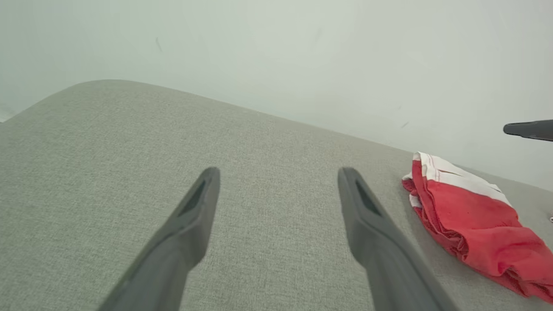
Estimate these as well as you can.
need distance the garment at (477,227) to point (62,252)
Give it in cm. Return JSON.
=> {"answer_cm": 37.7}
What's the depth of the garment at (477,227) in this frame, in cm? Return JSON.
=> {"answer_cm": 30.6}
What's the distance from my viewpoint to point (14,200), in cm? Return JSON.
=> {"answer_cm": 24.1}
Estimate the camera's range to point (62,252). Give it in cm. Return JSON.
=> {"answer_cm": 21.6}
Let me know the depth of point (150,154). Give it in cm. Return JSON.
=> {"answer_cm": 32.3}
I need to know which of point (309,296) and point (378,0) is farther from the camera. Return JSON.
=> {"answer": "point (378,0)"}
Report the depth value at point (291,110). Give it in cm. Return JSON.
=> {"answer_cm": 66.5}
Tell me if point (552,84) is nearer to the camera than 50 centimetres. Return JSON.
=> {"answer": false}
